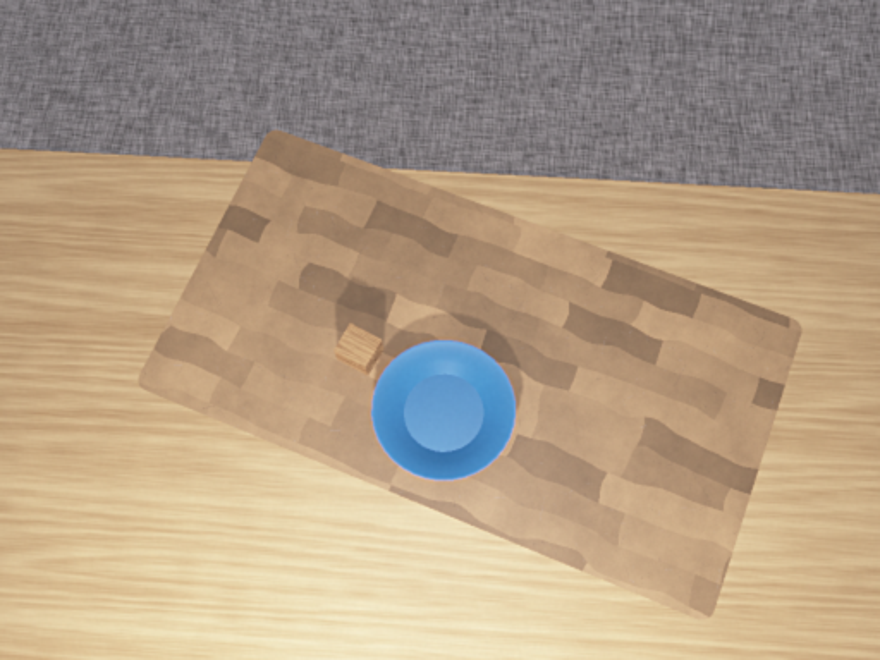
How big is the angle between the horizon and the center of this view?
71 degrees.
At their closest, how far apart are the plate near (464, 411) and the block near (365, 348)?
16 millimeters.
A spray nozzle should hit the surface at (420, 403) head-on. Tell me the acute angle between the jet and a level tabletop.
90 degrees.
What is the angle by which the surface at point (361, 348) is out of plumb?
89 degrees.
